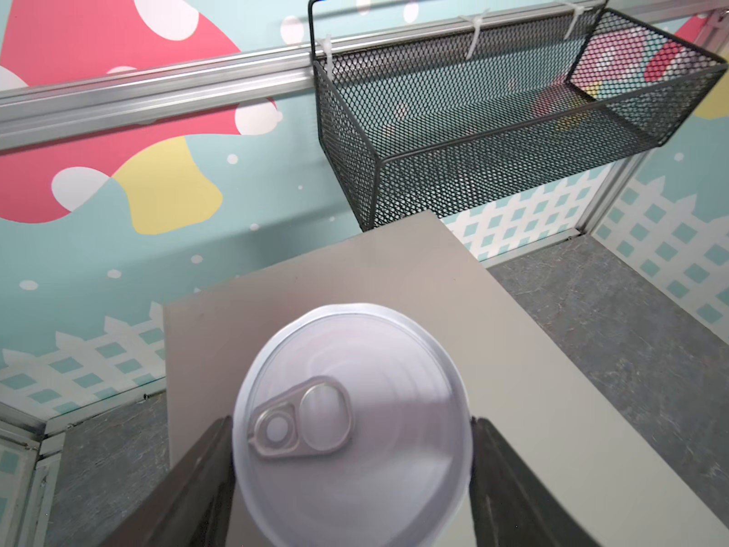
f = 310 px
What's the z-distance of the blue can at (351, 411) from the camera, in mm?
90 millimetres.
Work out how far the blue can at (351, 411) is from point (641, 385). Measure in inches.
25.9 inches.
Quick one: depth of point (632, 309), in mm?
628 millimetres.
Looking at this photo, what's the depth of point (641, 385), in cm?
53.4 centimetres.
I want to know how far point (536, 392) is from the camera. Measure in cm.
16.8 centimetres.
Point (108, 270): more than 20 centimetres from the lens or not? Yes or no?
Yes.
